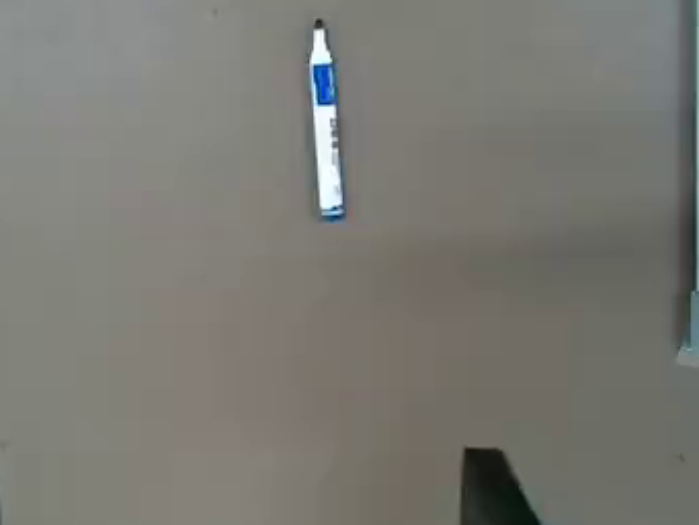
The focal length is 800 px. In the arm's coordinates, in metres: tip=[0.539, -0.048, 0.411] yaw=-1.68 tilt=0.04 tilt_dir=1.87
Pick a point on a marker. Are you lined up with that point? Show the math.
Marker: at (320, 58)
Spot straight below the gripper: (295, 191)
Offset right in the picture ≈ 0.018 m
Offset up in the picture ≈ 0.092 m
Picture right, in the arm's axes = (cos(yaw), sin(yaw)) = (cos(-1.68), sin(-1.68)) = (-0.109, -0.994)
Picture up, in the arm's axes = (-sin(yaw), cos(yaw)) = (0.994, -0.109)
Move = offset right * picture right + offset up * picture up = 0.018 * (-0.109, -0.994) + 0.092 * (0.994, -0.109) = (0.089, -0.028) m
Goal = tip + move = (0.539, -0.048) + (0.089, -0.028) = (0.628, -0.076) m
Distance to move = sqrt(0.089^2 + (-0.028)^2) = 0.093 m
Lined up (within 0.02 m)? 0.093 >= 0.02, so no
